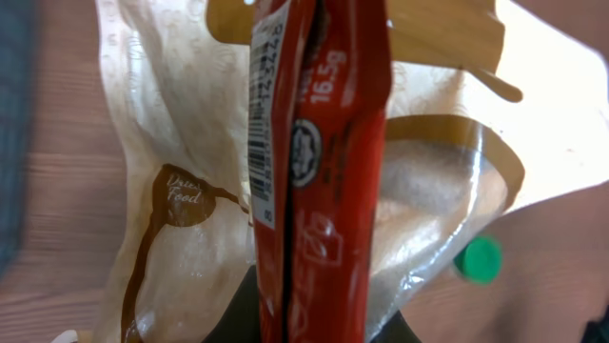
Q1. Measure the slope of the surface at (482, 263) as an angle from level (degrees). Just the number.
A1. 2

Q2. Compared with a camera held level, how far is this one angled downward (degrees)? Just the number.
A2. 74

